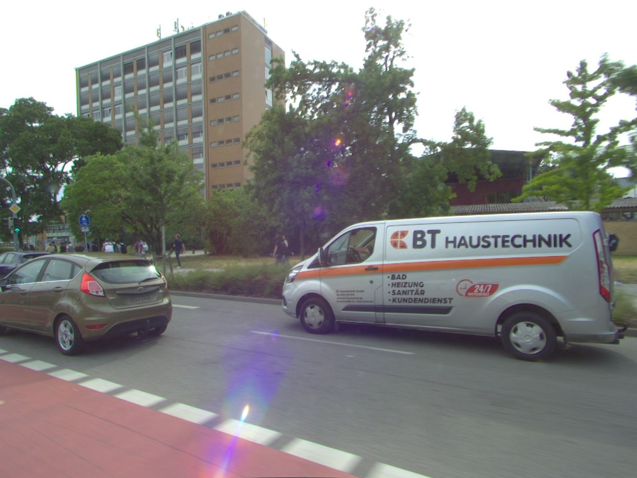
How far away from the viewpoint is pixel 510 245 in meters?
5.57

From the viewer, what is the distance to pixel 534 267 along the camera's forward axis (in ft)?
17.9

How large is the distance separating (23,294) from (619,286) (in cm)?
851

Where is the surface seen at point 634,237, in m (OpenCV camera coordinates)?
(18.75, -0.08, 24.50)

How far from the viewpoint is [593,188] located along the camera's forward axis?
16.8 meters

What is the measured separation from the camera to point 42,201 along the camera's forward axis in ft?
152

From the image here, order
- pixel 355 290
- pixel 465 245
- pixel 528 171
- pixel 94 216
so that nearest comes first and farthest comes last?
pixel 465 245
pixel 355 290
pixel 94 216
pixel 528 171

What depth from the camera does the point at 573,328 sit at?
5547mm

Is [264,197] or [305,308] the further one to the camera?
[264,197]

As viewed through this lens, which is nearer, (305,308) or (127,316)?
(127,316)

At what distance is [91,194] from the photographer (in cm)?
2282

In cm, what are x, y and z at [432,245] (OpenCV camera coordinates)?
(172, 10, 605)

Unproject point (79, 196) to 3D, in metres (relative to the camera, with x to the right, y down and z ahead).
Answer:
(-14.33, -2.44, 22.64)

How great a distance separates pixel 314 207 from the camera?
1676cm

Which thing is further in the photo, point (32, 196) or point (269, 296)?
point (32, 196)

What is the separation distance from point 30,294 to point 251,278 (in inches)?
247

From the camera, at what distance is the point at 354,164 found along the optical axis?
68.6 ft

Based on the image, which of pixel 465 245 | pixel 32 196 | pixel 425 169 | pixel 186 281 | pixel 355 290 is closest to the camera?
pixel 465 245

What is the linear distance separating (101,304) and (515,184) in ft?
167

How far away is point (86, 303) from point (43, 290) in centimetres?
106

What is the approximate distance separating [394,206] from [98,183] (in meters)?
19.0

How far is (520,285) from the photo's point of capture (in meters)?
5.48

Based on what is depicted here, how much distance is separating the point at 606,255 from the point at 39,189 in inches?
2242
